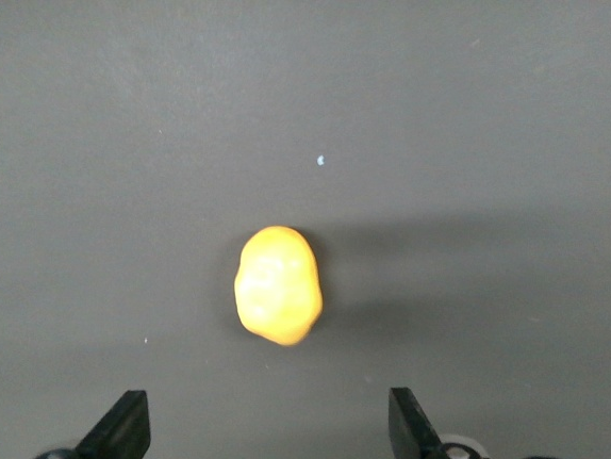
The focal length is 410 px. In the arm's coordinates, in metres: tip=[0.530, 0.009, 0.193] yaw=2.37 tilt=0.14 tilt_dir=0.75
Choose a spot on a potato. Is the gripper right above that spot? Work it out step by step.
Potato: at (279, 283)
Going straight down, the gripper lands at: (283, 299)
Gap right in the picture ≈ -0.003 m
Gap up in the picture ≈ 0.012 m
Picture right, in the arm's axes = (cos(yaw), sin(yaw)) = (cos(2.37), sin(2.37)) = (-0.717, 0.697)
Picture up, in the arm's axes = (-sin(yaw), cos(yaw)) = (-0.697, -0.717)
Move = gap right × picture right + gap up × picture up = -0.003 × (-0.717, 0.697) + 0.012 × (-0.697, -0.717) = (-0.006, -0.011) m
New position = tip + move = (0.530, 0.009) + (-0.006, -0.011) = (0.524, -0.002) m
Distance to move = √((-0.006)² + (-0.011)²) = 0.013 m
Lined up (within 0.02 m)? 0.013 < 0.02, so yes
